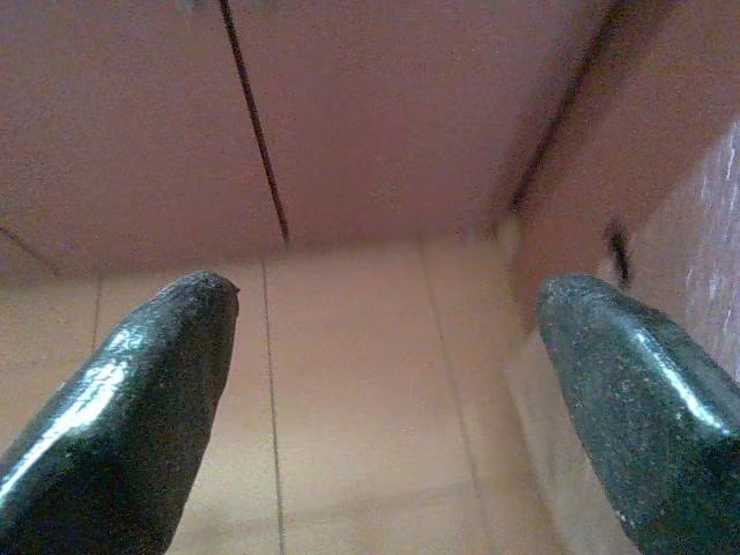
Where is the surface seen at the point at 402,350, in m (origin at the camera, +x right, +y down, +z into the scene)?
(0.063, 0.140, 0.809)

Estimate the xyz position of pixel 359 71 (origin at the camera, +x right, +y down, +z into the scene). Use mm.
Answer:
(-8, -223, 521)

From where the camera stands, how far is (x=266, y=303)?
851mm

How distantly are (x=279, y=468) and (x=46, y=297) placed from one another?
0.54m

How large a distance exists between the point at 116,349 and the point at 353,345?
2.486ft

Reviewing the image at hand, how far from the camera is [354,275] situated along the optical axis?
88.0 centimetres

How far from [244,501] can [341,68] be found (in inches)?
24.20

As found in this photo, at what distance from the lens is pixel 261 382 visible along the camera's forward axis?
2.561 feet

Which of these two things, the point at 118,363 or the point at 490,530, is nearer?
the point at 118,363

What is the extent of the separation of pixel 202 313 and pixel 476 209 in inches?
31.33

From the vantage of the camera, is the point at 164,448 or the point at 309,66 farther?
the point at 309,66

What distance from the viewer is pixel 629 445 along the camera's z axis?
0.07 metres

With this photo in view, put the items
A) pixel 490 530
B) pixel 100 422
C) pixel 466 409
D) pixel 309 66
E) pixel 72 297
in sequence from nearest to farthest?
pixel 100 422
pixel 309 66
pixel 490 530
pixel 466 409
pixel 72 297

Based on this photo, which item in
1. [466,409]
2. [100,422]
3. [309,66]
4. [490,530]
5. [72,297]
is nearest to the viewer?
[100,422]

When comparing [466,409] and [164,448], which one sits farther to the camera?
[466,409]

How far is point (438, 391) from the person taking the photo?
0.78 meters

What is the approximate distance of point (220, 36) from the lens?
465mm

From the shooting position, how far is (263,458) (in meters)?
0.72

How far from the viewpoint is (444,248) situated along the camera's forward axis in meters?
0.91

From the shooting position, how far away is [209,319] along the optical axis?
0.270ft

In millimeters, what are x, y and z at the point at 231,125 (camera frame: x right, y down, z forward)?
(-165, -177, 570)

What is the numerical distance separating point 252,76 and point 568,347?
50.9 cm
